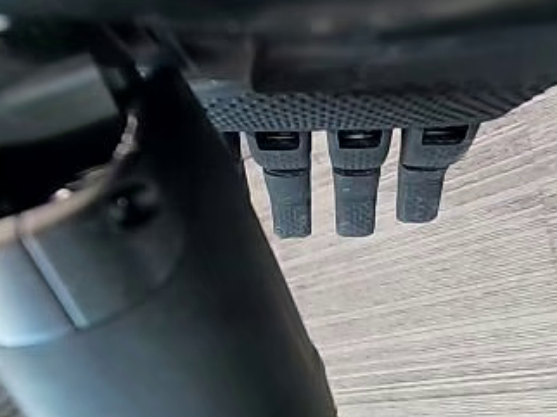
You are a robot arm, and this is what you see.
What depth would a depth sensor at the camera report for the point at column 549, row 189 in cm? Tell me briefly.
Roughly 62.5 cm.
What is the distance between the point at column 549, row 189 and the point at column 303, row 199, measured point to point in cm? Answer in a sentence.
The distance is about 56.0 cm.
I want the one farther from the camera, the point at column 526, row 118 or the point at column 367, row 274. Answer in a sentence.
That would be the point at column 367, row 274.
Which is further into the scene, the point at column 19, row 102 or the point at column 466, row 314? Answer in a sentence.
The point at column 466, row 314 lies farther out.
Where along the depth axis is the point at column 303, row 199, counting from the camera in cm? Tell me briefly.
About 16.7 cm from the camera.
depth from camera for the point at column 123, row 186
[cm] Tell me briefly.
Looks like 4.8 cm.
